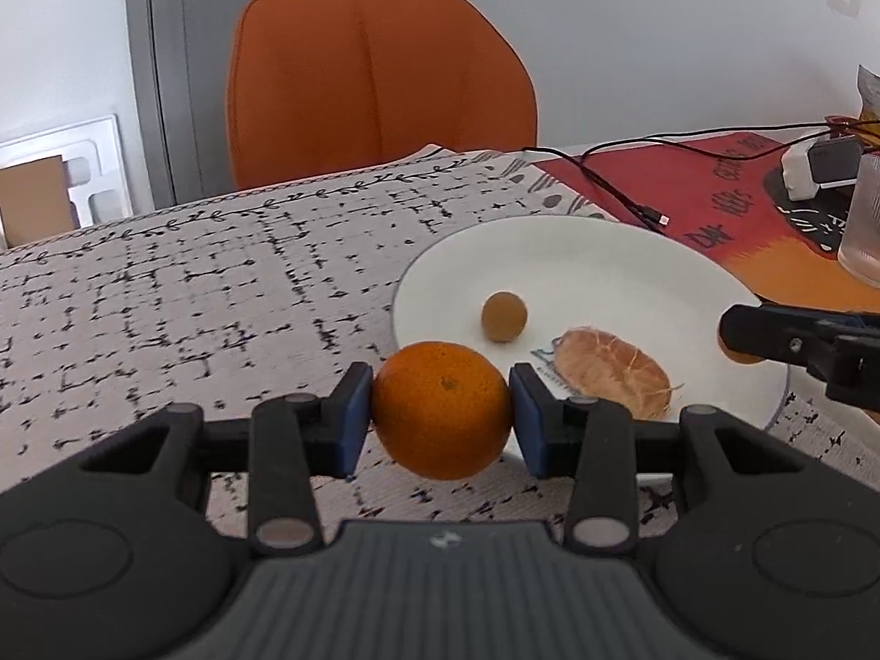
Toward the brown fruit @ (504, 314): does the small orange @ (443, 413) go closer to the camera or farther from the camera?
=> farther
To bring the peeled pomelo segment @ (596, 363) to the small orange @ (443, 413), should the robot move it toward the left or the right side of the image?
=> left
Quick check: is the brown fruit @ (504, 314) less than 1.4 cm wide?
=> no
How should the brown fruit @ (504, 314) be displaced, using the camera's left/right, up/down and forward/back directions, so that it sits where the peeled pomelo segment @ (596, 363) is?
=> right 4.3 cm, down 2.2 cm, back 2.9 cm
